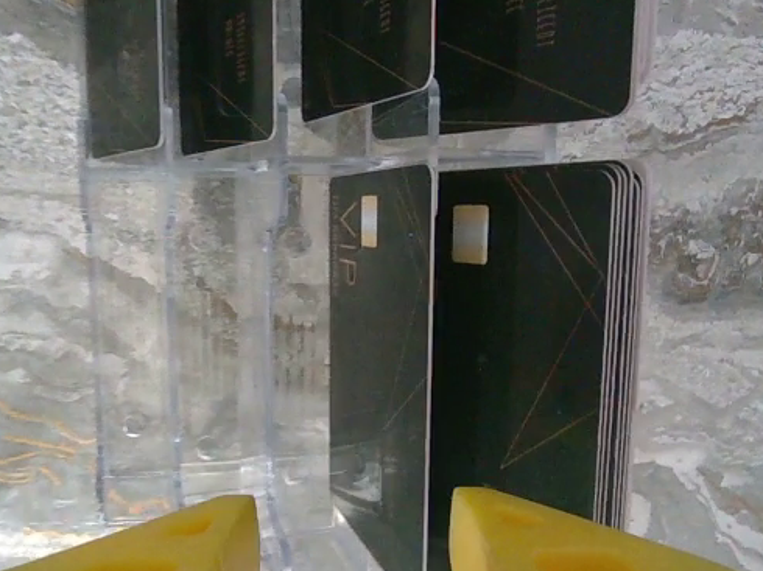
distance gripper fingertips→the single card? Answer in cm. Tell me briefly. That's about 3.6 centimeters.
